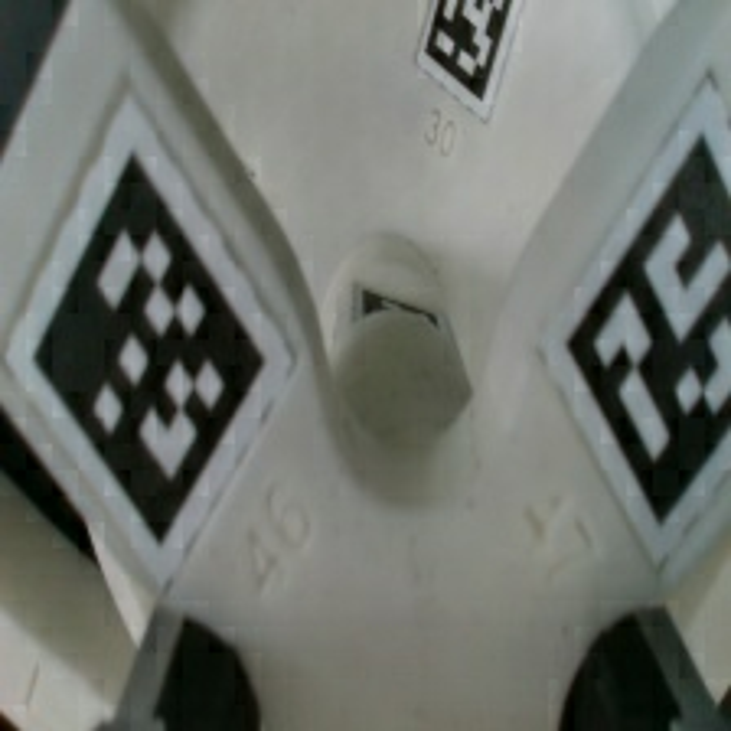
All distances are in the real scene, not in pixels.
The direct distance between the spot at pixel (553, 63) and the spot at pixel (507, 115) works out to 1.6 cm.
Along the camera's viewing axis, the spot at pixel (553, 63) is 15.7 cm out.
The Euclidean distance from the spot at pixel (321, 148) to the spot at pixel (285, 106) measures 1.3 cm.
From the lens, the spot at pixel (507, 115) is about 16.0 cm away.
The camera's distance to the spot at pixel (321, 148) comes out to 16.2 cm.
